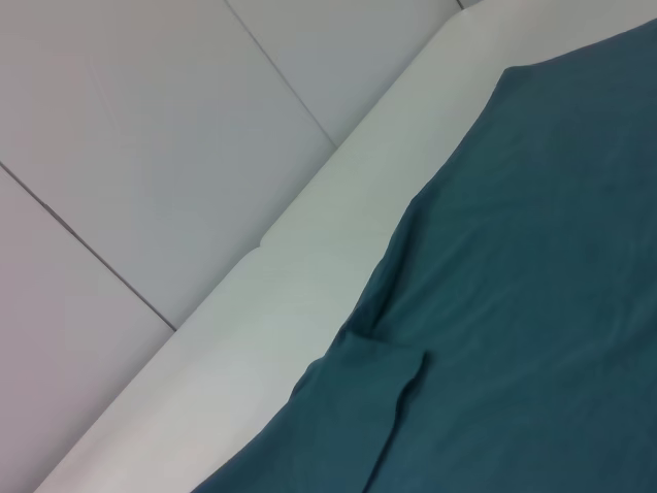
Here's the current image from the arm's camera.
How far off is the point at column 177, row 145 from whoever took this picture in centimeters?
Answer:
85.6 centimetres
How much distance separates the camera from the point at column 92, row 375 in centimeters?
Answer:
80.3 centimetres
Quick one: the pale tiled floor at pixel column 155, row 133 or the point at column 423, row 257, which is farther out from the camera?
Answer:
The pale tiled floor at pixel column 155, row 133
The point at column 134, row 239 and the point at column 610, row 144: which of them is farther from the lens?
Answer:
The point at column 134, row 239
